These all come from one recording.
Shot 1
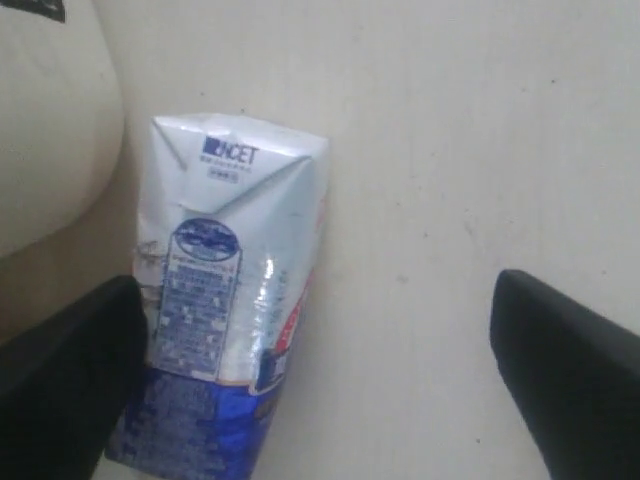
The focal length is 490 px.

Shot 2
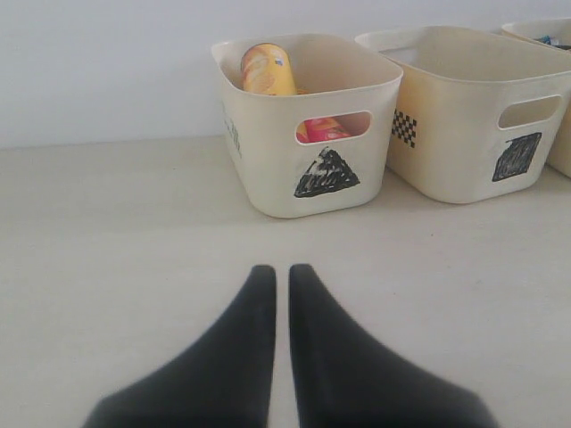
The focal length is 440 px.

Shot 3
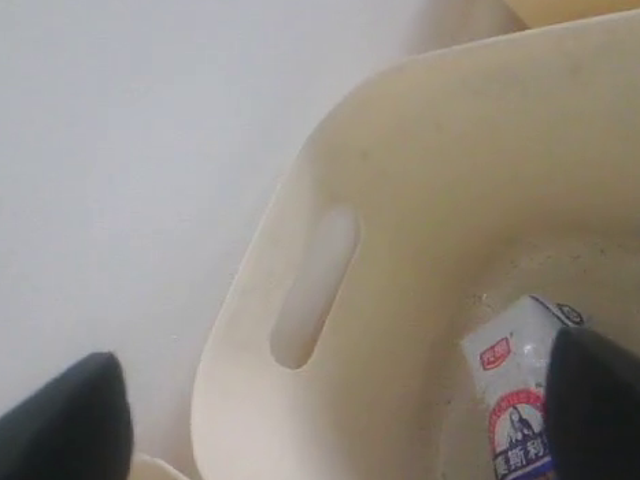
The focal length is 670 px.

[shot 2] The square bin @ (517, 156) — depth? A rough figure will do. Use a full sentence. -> The depth at the square bin @ (517, 156) is 47 centimeters.
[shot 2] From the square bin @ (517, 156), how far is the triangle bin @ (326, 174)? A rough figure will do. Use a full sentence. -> The distance of the square bin @ (517, 156) from the triangle bin @ (326, 174) is about 21 centimeters.
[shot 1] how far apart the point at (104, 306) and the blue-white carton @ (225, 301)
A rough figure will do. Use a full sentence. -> The Euclidean distance from the point at (104, 306) to the blue-white carton @ (225, 301) measures 3 centimeters.
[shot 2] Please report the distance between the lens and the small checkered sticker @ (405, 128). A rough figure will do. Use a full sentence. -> The depth at the small checkered sticker @ (405, 128) is 50 centimeters.
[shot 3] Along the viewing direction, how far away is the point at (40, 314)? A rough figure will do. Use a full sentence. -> The estimated depth of the point at (40, 314) from the camera is 26 centimeters.
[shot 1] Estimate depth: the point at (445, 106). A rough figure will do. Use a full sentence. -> The camera sees the point at (445, 106) at a depth of 17 centimeters.
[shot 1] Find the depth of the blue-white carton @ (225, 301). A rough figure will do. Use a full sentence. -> The camera is separated from the blue-white carton @ (225, 301) by 13 centimeters.
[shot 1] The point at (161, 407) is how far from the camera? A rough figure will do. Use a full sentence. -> The camera sees the point at (161, 407) at a depth of 13 centimeters.
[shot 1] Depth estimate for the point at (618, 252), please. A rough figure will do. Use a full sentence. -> The distance between the camera and the point at (618, 252) comes out to 17 centimeters.
